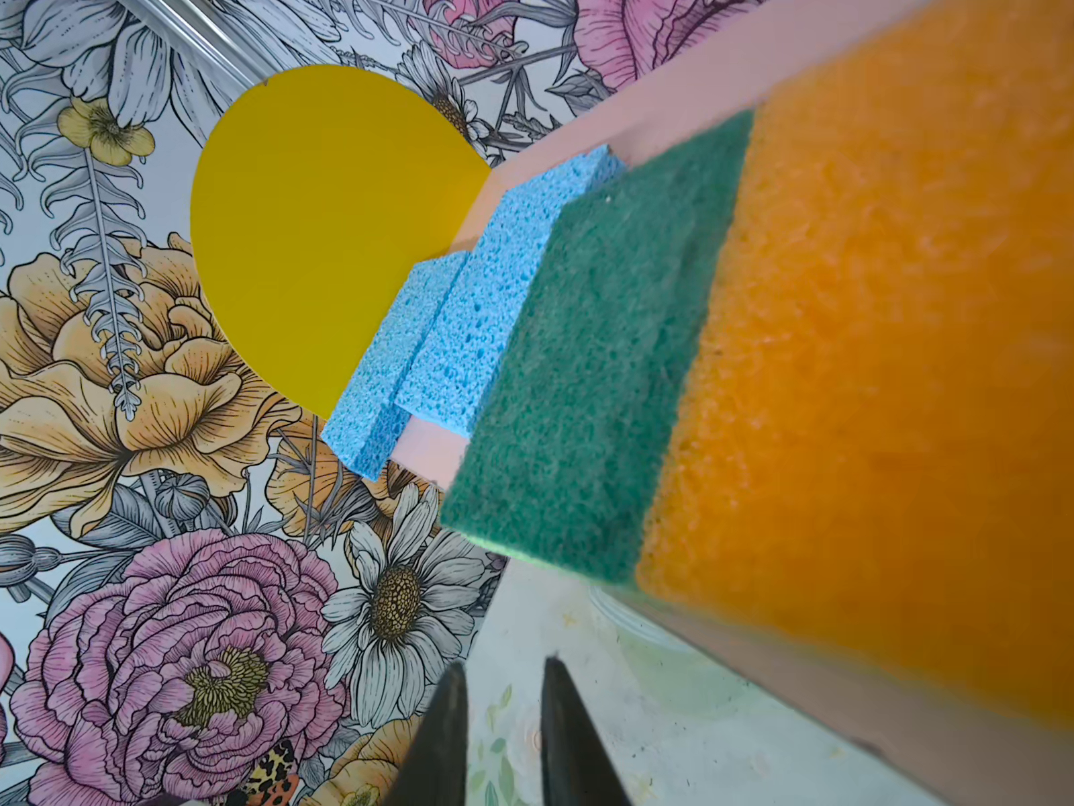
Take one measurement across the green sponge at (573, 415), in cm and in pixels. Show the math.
Real span ~ 11.3 cm
Endpoints: (533, 558), (644, 163)
Span in the image = sqrt((644 - 533)**2 + (558 - 163)**2) = 410 px
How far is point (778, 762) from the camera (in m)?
0.384
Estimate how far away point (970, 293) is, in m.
0.062
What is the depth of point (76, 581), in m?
0.469
